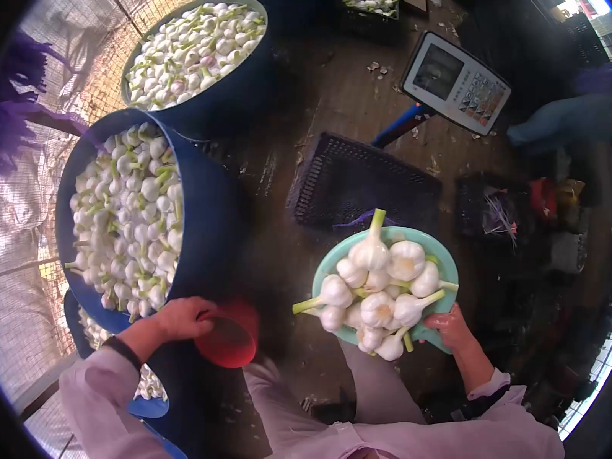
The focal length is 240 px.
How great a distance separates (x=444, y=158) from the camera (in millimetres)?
976

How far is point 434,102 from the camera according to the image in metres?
0.374

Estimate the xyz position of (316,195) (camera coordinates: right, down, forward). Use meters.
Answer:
(0.038, -0.121, 0.840)

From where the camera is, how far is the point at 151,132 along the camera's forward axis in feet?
1.605

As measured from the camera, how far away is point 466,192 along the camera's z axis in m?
0.923

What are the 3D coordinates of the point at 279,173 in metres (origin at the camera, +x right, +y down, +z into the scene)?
(-0.107, -0.223, 0.925)

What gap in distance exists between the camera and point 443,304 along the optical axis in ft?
1.044

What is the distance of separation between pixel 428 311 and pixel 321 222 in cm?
54.2

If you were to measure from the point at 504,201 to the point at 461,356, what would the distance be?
3.281 ft

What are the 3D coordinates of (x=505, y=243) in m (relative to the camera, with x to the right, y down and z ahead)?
(0.991, 0.080, 0.862)

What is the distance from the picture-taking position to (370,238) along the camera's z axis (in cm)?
27.4

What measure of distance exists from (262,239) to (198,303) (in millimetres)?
554

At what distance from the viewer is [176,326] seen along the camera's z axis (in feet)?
0.989

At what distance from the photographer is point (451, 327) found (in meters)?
0.304

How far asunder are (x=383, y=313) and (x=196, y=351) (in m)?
0.771

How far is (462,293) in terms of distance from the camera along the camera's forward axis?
0.990 metres

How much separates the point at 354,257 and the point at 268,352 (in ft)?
2.642

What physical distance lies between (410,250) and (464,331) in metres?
0.186
